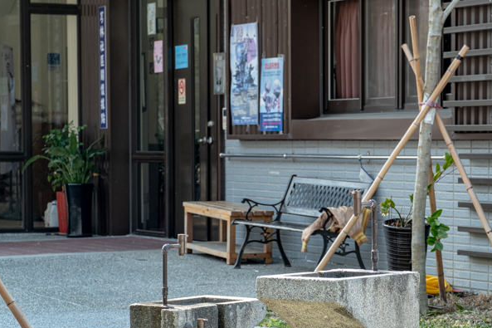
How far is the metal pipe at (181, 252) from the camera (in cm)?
580.9
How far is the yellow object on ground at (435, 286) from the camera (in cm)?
1000.0
